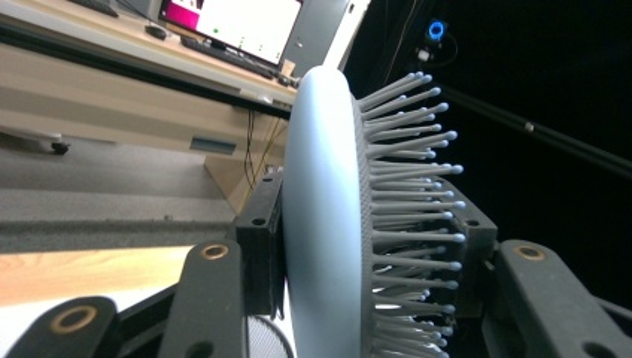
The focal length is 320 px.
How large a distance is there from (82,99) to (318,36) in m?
4.156

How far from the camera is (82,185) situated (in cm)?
145.1

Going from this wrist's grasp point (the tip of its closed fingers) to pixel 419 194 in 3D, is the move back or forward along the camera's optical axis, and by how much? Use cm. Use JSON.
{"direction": "back", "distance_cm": 2.2}

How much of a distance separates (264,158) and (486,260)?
1.642m

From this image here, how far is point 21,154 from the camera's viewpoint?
57.20 inches

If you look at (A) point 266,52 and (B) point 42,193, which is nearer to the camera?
(B) point 42,193

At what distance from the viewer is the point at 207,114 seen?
139.4cm

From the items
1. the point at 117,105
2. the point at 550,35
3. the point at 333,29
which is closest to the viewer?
the point at 550,35

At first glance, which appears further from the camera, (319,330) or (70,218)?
(70,218)

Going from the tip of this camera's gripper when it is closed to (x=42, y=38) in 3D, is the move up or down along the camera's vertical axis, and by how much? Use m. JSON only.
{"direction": "up", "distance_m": 0.336}

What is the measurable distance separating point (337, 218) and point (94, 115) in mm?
1405

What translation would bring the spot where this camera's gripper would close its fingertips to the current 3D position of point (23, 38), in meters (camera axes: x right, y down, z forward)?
(-0.671, -0.325, 0.611)

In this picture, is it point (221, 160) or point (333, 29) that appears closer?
point (221, 160)

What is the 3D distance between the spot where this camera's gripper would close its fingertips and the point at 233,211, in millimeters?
1757

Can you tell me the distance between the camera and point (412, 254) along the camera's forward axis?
0.086 metres

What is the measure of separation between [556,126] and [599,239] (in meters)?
0.353

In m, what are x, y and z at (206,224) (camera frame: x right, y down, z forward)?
(-0.542, 0.223, 1.589)

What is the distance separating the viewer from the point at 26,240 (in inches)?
43.16

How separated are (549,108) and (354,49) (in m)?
0.709

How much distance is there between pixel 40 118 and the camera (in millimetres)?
1108

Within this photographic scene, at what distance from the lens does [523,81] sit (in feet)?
3.583

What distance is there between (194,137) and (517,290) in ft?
4.932

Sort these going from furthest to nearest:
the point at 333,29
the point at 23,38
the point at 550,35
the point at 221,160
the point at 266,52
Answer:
the point at 333,29
the point at 221,160
the point at 266,52
the point at 550,35
the point at 23,38

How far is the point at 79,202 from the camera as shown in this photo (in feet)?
4.446

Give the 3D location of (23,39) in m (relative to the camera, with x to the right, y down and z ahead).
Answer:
(-0.662, -0.315, 0.726)

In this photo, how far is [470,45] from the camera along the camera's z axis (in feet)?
4.125

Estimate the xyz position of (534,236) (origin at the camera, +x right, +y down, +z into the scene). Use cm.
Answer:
(70.7, 18.6, 104.3)
